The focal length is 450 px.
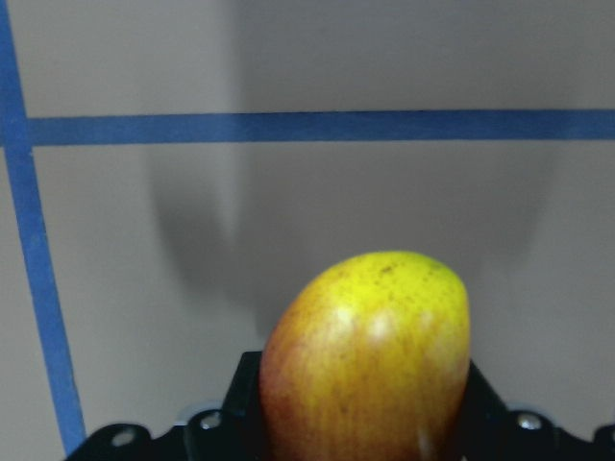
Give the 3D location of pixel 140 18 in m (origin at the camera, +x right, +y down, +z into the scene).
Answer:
(-0.058, -0.070, 0.149)

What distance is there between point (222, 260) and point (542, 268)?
124mm

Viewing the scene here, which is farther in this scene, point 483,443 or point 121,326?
point 121,326

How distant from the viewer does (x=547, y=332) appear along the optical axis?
181 mm

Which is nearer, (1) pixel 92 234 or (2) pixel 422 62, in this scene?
(2) pixel 422 62

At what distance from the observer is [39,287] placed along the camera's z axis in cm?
18.2

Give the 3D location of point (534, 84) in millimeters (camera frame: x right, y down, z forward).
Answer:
(74, -49, 152)

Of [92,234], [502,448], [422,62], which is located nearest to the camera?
[502,448]

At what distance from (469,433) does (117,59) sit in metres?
0.161

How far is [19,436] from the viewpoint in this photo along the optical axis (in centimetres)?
20.6

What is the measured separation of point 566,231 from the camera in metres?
0.168

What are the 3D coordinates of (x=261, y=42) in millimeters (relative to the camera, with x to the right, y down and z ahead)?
(-18, -63, 151)

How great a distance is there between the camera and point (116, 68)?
6.09 inches

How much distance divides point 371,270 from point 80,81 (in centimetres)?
12.0

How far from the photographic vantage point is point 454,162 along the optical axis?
0.529ft

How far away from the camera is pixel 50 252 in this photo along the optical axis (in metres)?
0.177

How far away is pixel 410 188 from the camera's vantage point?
165 mm

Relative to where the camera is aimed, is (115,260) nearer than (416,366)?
No

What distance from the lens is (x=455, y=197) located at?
0.542ft

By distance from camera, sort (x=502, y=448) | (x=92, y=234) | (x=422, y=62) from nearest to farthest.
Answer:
(x=502, y=448), (x=422, y=62), (x=92, y=234)

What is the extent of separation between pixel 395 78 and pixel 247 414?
0.115 m

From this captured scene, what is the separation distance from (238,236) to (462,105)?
94 mm

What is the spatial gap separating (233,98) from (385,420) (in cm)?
11.3
